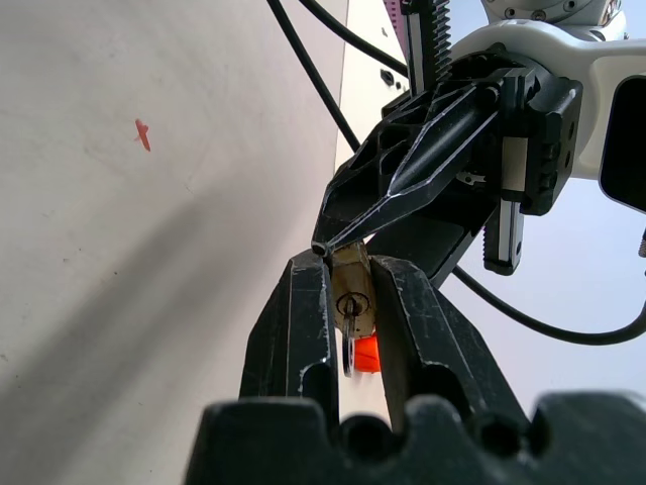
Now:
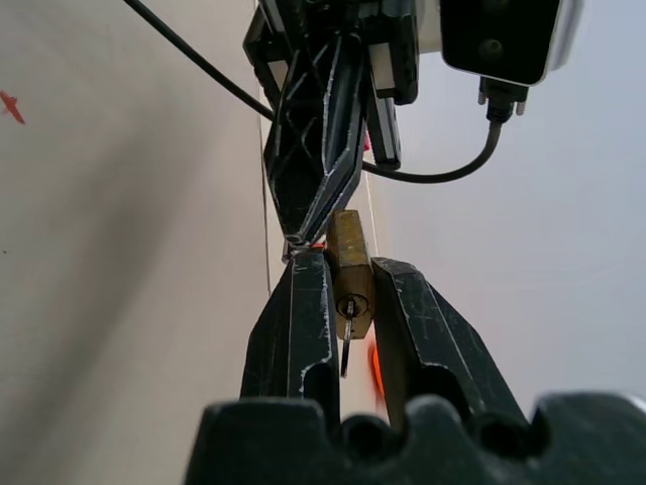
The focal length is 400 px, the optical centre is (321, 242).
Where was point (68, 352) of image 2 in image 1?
[143, 380]
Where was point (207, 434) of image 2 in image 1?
on the gripper
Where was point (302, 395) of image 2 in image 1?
on the gripper
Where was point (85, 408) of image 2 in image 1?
[149, 442]
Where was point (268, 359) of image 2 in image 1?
on the gripper
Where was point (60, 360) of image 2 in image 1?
[135, 388]
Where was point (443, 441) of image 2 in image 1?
on the gripper
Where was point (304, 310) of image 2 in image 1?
on the gripper
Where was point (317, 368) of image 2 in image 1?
on the gripper
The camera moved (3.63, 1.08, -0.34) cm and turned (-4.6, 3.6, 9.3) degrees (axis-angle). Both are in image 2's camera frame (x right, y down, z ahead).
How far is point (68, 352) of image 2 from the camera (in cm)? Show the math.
Same point in image 1: (143, 380)
Lens distortion: small
Corrected for the turn = (143, 380) rotated by (4.6, -3.6, -9.3) degrees = (140, 377)
Disparity in x = 140 - 68 = 72 px
Pixels from centre = 140 - 321 = -181 px
Depth = (focal length · move right - pixels from centre · move ahead) / disparity = (400 · 3.63 - (-181) · (-0.34)) / 72 = (1452 - 61.54) / 72 = 1390.46 / 72 = 19.3 cm
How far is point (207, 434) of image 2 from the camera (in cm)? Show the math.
Same point in image 1: it moves with the camera, so can't triangulate
Depth by eye ≈ 5.1 cm
